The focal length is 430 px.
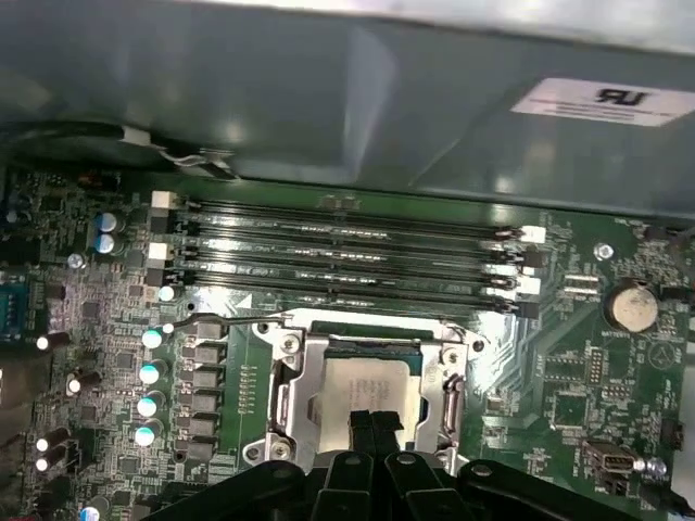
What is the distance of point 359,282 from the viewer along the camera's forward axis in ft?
0.610

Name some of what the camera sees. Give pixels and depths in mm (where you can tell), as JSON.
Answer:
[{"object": "silver cpu cover", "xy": [445, 394], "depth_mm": 185}, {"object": "thin wire lever", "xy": [223, 321]}, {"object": "round coin battery", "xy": [632, 307], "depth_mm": 185}, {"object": "grey case wall", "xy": [327, 98], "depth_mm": 94}]

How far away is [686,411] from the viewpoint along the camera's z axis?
0.644 ft

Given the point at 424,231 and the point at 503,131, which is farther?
the point at 424,231

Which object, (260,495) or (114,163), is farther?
(114,163)

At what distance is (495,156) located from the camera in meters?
0.121

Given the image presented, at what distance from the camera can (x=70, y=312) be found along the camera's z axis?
0.184 meters

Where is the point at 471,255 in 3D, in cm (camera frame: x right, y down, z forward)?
(5.5, -0.4, 18.6)

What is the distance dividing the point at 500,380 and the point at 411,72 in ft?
0.504

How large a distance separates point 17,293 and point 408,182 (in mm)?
170

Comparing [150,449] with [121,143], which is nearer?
[121,143]

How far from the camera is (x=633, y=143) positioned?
0.322 ft

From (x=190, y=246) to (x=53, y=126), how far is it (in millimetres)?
66

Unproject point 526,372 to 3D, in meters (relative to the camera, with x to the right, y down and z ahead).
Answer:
(0.081, 0.048, 0.191)

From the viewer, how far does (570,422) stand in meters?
0.192

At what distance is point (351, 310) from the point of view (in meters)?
0.187

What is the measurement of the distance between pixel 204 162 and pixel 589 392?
0.193 metres

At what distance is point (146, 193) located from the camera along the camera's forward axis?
0.184 meters
